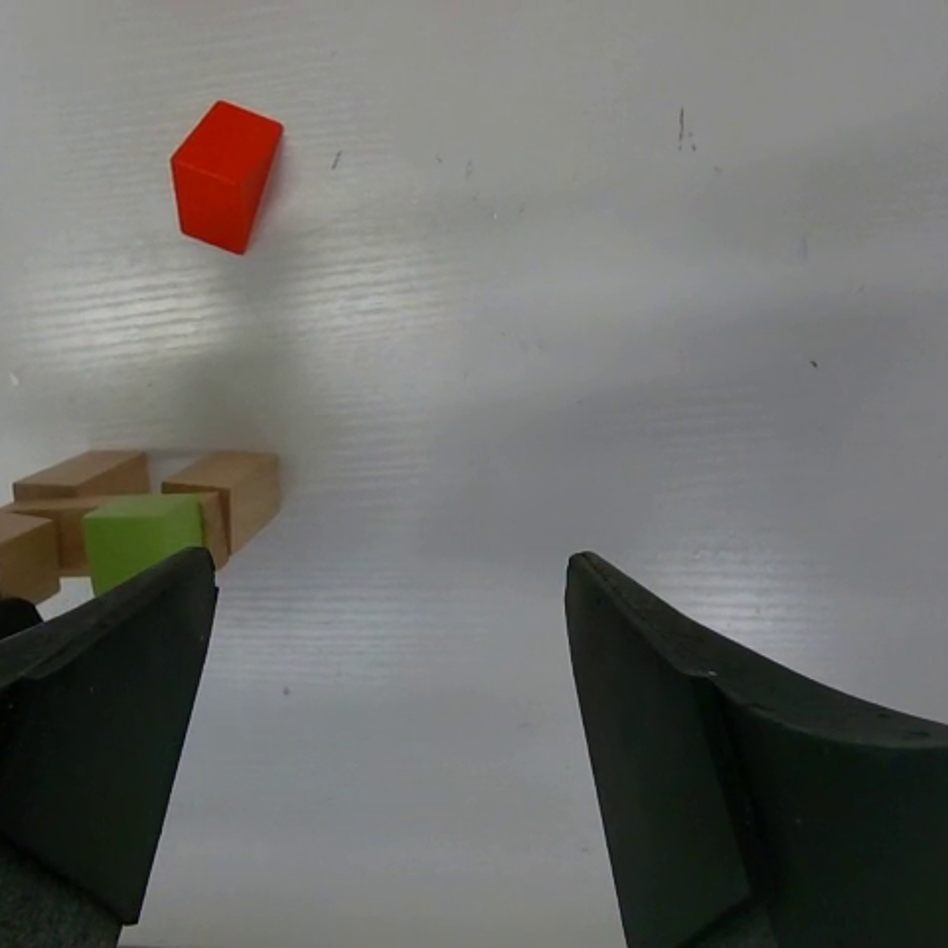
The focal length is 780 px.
width of the red block at pixel (222, 166)? -> 3 centimeters
Longest side of the red block at pixel (222, 166) — how long? -> 5 centimeters
In the actual world, the lime green block at pixel (133, 534) is how far from the red block at pixel (222, 166)? -> 12 centimeters
